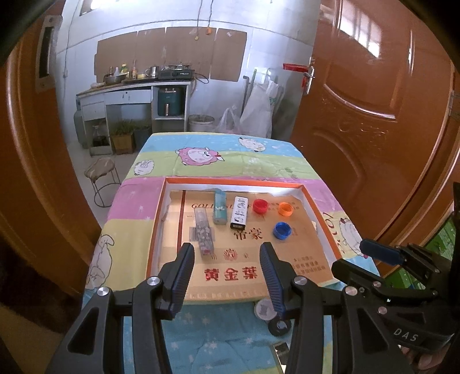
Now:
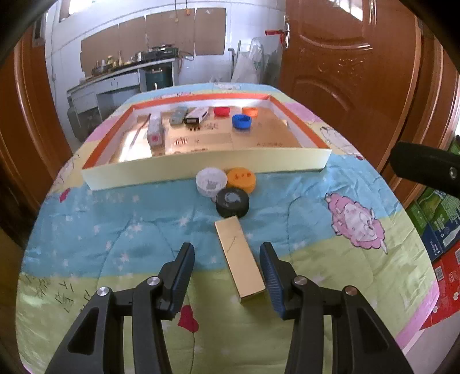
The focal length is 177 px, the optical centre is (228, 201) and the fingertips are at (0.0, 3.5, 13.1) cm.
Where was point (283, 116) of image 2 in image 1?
[312, 215]
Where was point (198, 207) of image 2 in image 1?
[258, 328]
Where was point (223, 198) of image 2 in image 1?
[276, 325]
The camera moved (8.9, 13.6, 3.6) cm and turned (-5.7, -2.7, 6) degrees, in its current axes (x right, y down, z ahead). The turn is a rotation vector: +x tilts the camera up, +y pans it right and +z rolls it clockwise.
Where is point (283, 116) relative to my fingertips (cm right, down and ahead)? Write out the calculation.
In image 1: (312, 215)
Lens distortion: too large to triangulate
Depth by eye ≈ 28.6 cm
Right of the camera ≈ 10.0 cm
Down from the camera ≈ -15.5 cm
Offset = (right, down, depth) - fingertips = (10.0, -15.5, 28.6) - (0.0, 3.5, 13.1) = (10.0, -19.0, 15.5) cm
Between the fingers? no
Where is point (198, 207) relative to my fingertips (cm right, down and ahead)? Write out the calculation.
In image 1: (258, 328)
Lens distortion: too large to triangulate
Depth by eye ≈ 15.9 cm
Right of the camera = (x - centre x) · depth / focal length = (198 - 228) · 15.9 / 177 = -2.7 cm
Down from the camera = (y - centre y) · depth / focal length = (207 - 201) · 15.9 / 177 = 0.5 cm
Offset = (right, down, depth) - fingertips = (-2.7, 0.5, 15.9) - (0.0, 3.5, 13.1) = (-2.7, -3.0, 2.8) cm
Between the fingers? no
